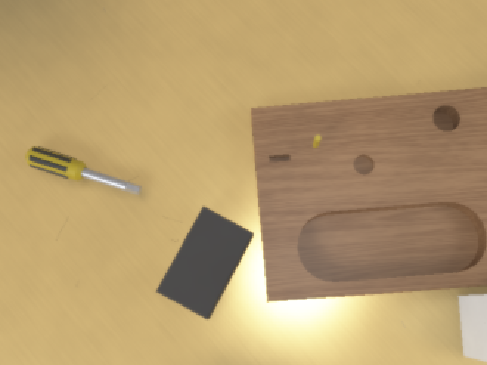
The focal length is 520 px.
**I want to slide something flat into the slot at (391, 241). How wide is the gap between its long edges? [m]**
0.05 m

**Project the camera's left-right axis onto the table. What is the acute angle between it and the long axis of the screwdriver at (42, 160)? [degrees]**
18°

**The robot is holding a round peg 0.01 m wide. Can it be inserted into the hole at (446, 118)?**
yep

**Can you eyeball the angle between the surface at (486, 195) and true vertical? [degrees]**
90°

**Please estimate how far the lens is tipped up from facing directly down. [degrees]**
14°

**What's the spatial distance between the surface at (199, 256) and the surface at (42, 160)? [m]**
0.14 m

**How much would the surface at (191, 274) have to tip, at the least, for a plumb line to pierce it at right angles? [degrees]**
0°

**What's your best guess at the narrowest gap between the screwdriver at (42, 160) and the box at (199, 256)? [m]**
0.05 m

